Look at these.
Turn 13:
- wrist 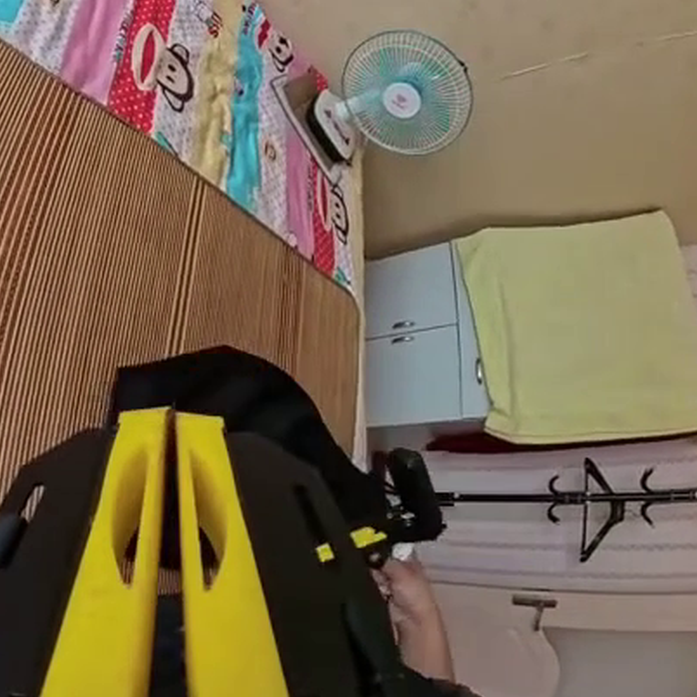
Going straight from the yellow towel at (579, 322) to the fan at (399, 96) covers 1.18 m.
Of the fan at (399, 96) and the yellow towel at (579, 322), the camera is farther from the yellow towel.
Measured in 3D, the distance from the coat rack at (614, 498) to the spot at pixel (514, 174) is 1.29 m.
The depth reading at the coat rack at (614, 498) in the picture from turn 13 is 1.84 m.
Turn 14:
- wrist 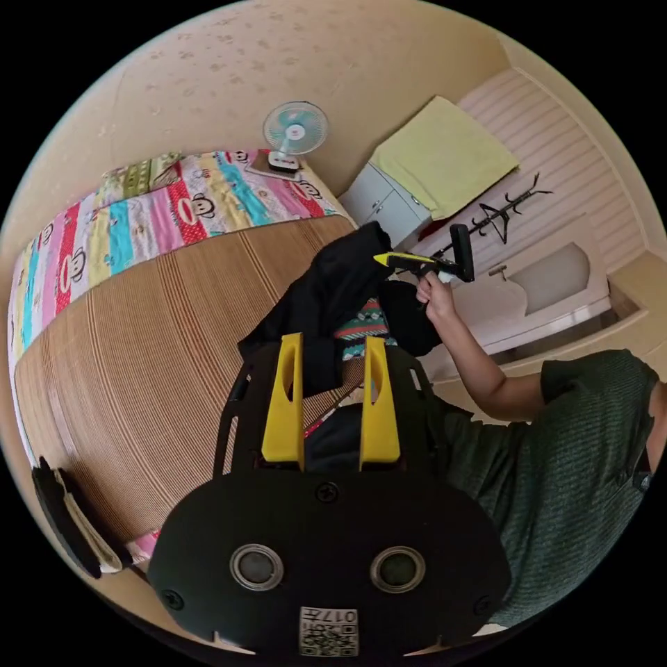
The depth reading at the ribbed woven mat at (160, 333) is 0.42 m.
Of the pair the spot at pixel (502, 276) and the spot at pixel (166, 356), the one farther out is the spot at pixel (502, 276).
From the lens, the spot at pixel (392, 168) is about 1.25 m away.
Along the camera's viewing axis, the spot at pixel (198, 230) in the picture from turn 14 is 0.55 m out.
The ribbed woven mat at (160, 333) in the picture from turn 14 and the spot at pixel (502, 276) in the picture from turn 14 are 2.18 m apart.
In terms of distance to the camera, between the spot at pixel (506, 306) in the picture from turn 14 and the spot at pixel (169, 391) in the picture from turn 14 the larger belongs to the spot at pixel (506, 306) in the picture from turn 14.
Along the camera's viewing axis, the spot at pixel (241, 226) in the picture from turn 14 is 0.64 m out.
